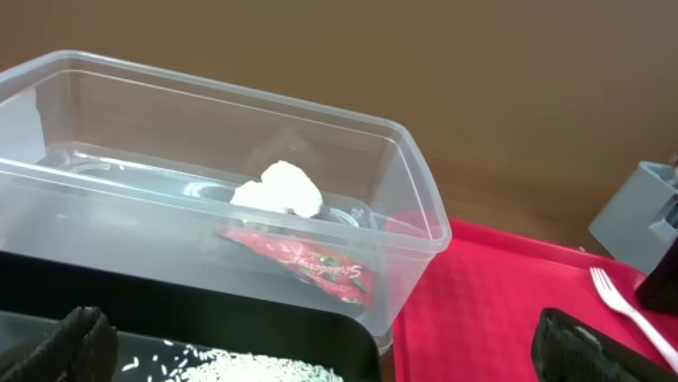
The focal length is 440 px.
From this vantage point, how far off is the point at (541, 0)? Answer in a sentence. The camera is 541 millimetres from the point at (541, 0).
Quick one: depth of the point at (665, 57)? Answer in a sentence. It's 589 millimetres away.
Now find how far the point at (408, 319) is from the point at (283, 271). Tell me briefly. ~129 millimetres
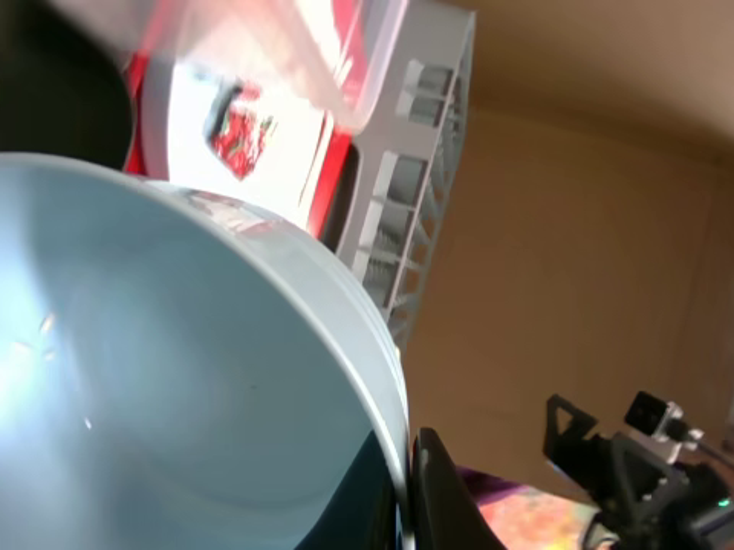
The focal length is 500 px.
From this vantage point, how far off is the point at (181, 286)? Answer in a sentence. The camera is 132 millimetres from the point at (181, 286).
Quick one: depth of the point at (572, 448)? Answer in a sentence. It's 484 millimetres away.
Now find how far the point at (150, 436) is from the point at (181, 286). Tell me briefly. ~46 millimetres
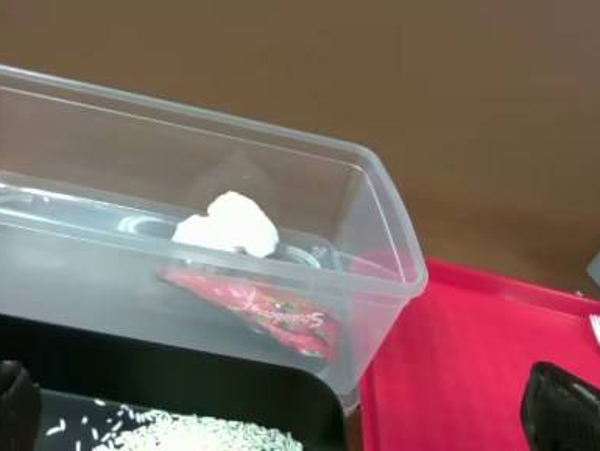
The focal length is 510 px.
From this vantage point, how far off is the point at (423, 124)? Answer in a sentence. The camera is 609 millimetres from the point at (423, 124).
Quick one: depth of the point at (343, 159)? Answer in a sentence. It's 407 millimetres away.
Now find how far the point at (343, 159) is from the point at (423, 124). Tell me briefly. ~242 millimetres
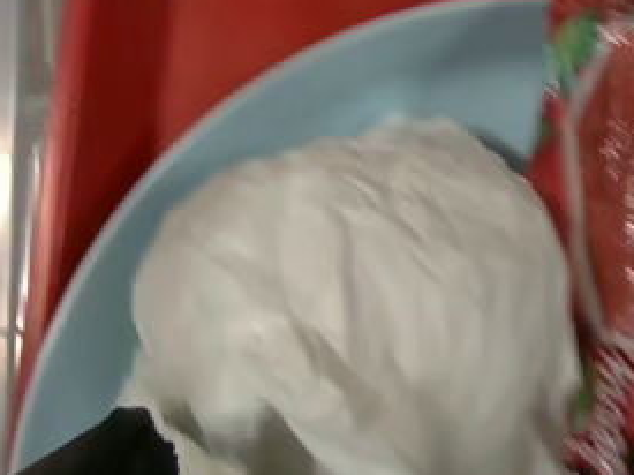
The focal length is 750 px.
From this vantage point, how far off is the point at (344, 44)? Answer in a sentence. The camera is 139 millimetres from the point at (344, 44).
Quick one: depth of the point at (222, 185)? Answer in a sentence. It's 112 millimetres away.
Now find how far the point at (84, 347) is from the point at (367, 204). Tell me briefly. ~65 millimetres
